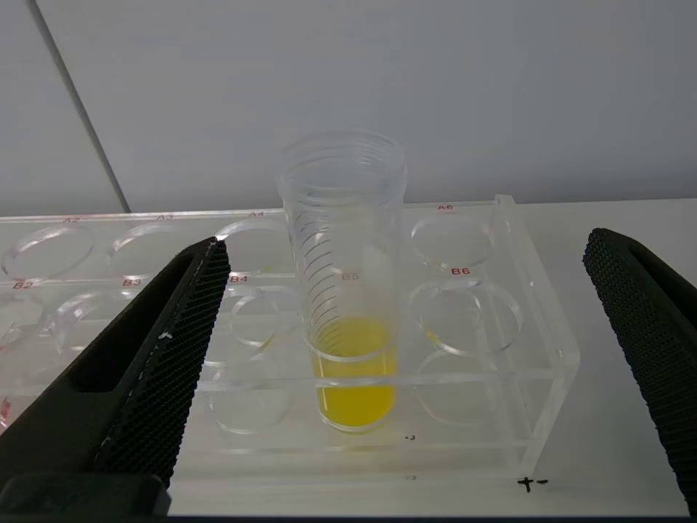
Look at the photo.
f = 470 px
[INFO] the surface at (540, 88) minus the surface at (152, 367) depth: 0.19 m
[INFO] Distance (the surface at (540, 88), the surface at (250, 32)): 0.17 m
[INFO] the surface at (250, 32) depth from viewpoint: 0.25 m
